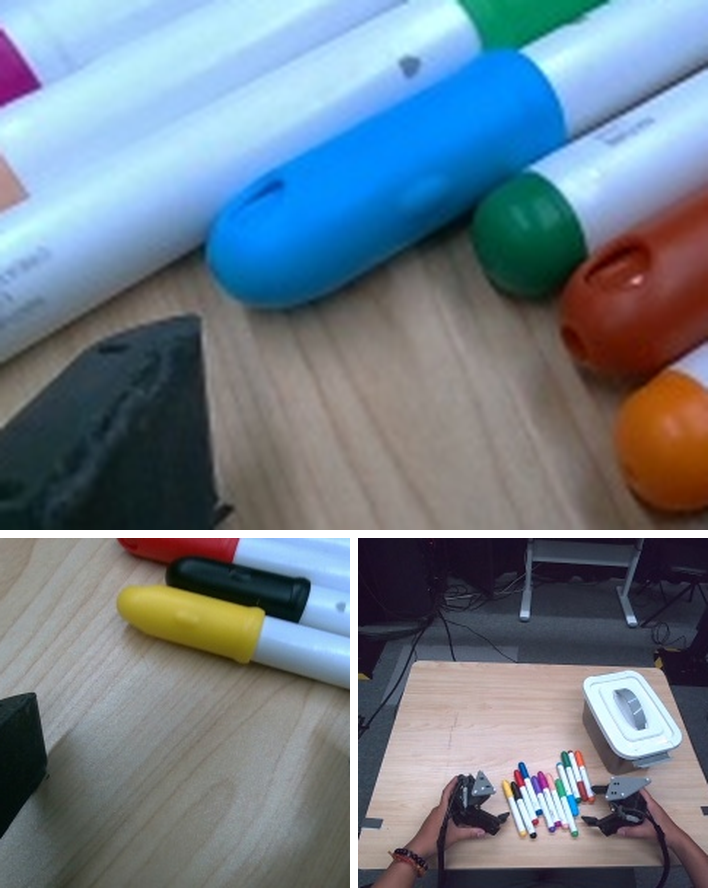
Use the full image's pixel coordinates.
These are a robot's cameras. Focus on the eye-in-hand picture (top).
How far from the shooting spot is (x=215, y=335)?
0.376 ft

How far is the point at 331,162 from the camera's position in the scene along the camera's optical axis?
0.099m

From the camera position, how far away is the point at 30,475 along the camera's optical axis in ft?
0.211

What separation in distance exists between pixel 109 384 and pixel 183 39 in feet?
0.171

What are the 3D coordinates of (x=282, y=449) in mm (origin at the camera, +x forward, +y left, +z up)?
(106, 8, -22)

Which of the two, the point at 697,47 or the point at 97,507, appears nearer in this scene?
the point at 97,507

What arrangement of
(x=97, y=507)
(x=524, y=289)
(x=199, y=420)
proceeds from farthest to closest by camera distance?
(x=524, y=289) > (x=199, y=420) > (x=97, y=507)

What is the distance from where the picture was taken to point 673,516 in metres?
0.099

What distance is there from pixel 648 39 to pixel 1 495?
0.093 m

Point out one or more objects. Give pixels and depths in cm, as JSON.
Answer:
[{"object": "blue-capped marker", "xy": [408, 170], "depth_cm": 9.9}]

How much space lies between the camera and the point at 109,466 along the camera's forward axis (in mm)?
70

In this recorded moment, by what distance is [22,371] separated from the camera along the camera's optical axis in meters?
0.102

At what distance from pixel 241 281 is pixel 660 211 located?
4.7cm

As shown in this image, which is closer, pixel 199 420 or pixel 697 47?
pixel 199 420

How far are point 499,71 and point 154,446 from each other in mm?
60

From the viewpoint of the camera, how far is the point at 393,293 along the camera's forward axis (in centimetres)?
11.7

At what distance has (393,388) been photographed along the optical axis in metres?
0.110

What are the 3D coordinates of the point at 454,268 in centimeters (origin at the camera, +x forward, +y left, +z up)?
(11.8, -1.4, -0.1)
